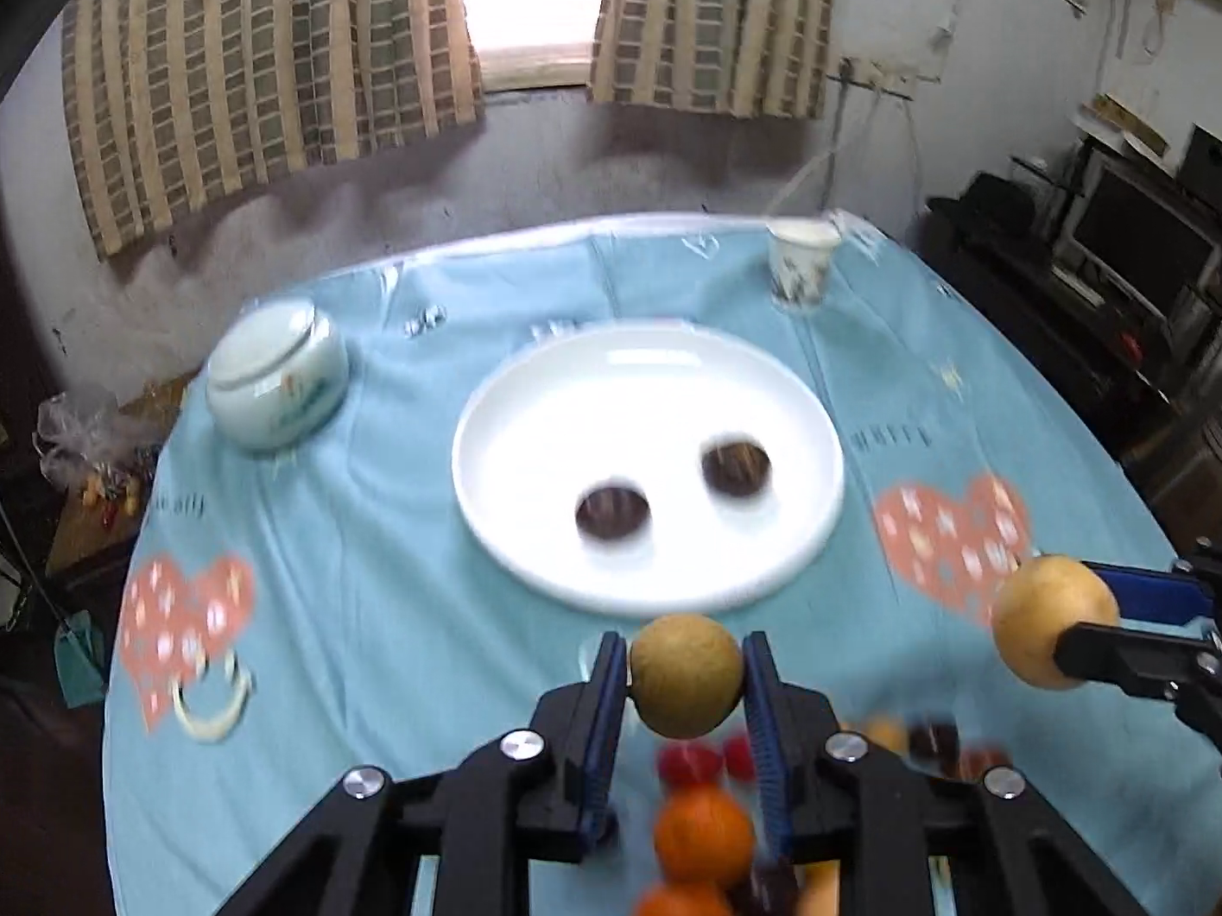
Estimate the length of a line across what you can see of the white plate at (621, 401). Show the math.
Physical size ≈ 24.9 cm
Edges: (453, 472), (843, 464)
Size in pixels = √((843 - 453)² + (472 - 464)²) = 390 px
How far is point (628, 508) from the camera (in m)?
0.31
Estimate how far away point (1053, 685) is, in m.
0.13
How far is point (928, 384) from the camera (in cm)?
44.5
